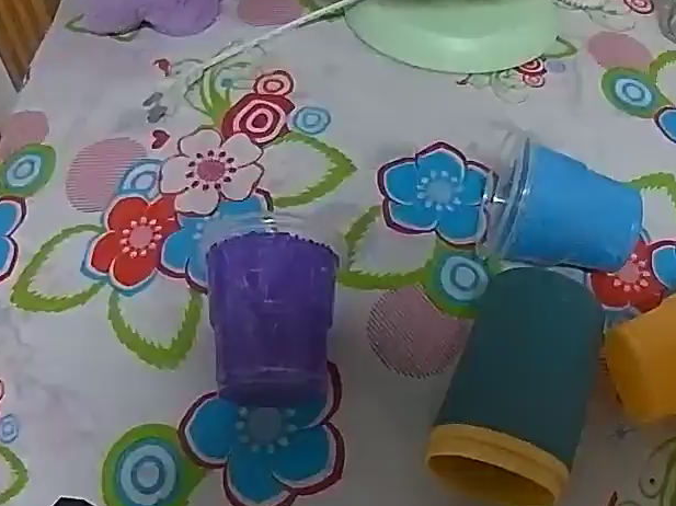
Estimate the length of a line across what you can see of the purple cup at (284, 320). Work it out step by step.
Actual size ≈ 5.9 cm
Edge pixels: (209, 317), (331, 322)
Apparent size = sqrt((331 - 209)^2 + (322 - 317)^2) = 122 px
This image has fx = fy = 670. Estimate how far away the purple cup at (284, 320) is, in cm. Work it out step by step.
Distance from the camera = focal length * actual size / apparent size = 670 * 5.9 / 122 = 32.4 cm
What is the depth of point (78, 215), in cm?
40.7
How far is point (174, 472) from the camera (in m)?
0.326
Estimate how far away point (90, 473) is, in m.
0.323
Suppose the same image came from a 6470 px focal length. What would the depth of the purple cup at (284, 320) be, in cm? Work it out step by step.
Distance from the camera = focal length * actual size / apparent size = 6470 * 5.9 / 122 = 312.9 cm
